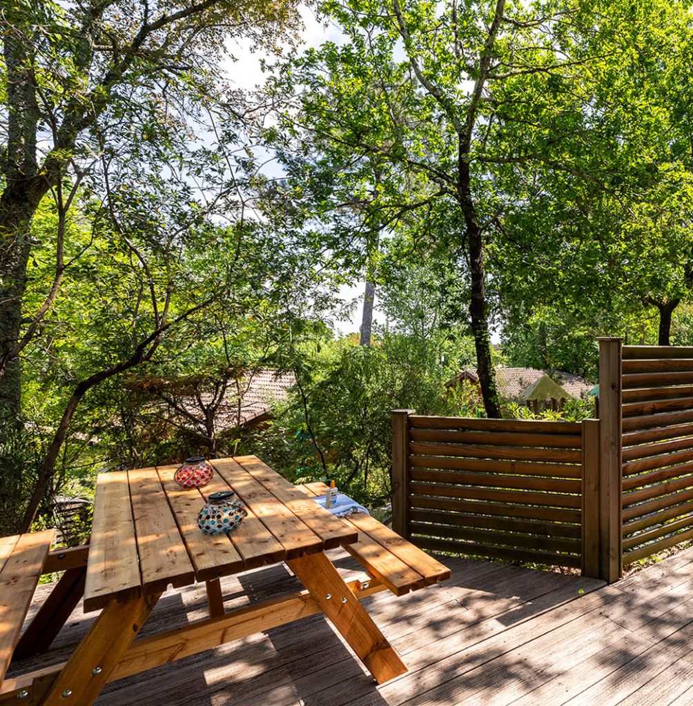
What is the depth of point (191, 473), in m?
2.293
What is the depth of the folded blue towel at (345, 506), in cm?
262.1
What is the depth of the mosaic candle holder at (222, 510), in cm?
173.5
